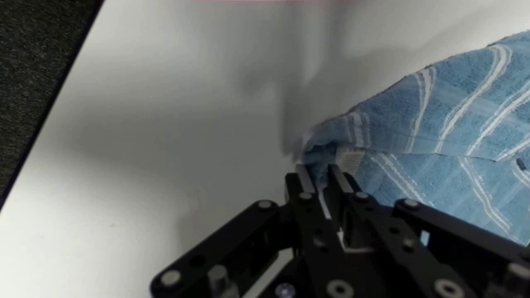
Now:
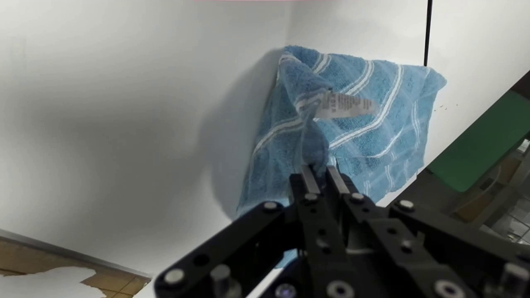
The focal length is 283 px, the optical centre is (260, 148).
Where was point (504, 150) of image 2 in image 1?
out of view
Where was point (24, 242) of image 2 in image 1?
out of view
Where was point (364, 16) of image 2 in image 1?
out of view
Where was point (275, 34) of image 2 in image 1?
[428, 53]
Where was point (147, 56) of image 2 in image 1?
[300, 148]
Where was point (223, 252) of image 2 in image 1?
on the gripper
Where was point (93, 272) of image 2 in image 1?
out of view
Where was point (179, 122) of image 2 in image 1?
hidden
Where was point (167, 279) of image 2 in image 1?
on the gripper
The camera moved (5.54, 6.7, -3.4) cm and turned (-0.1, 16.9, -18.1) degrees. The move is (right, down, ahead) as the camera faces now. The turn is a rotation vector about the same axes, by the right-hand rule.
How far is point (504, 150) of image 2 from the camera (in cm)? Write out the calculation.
Match in image 1: out of view, so can't triangulate
Depth ≈ 102.1 cm
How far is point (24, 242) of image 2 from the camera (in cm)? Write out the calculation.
Match in image 1: out of view, so can't triangulate
Depth ≈ 23.3 cm
